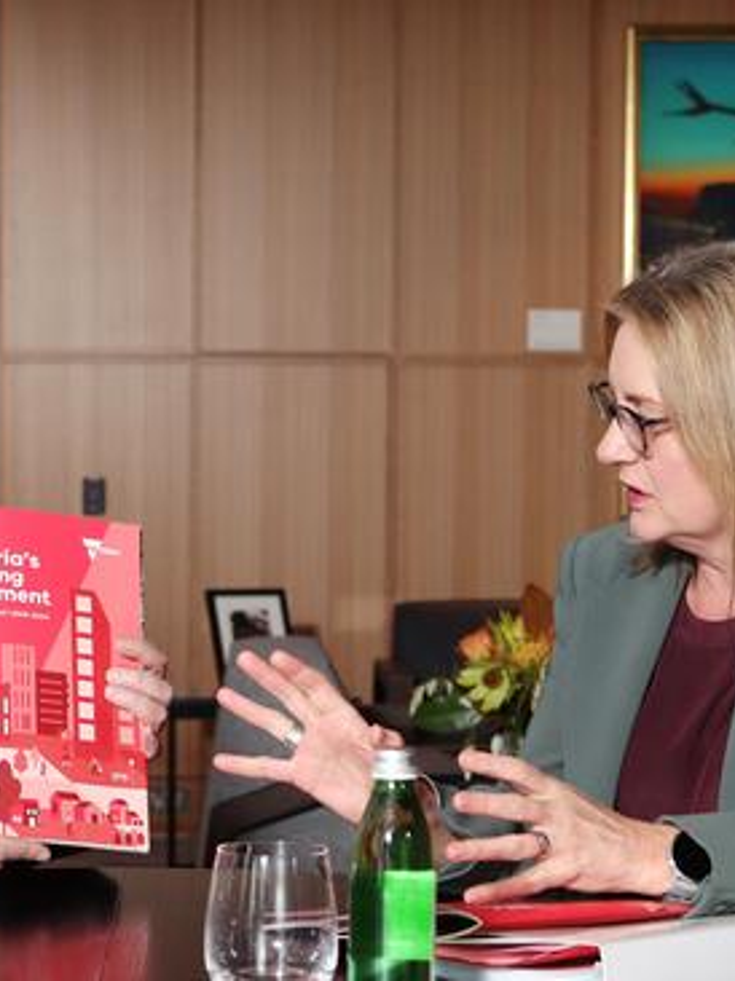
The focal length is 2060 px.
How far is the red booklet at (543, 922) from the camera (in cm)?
184.4
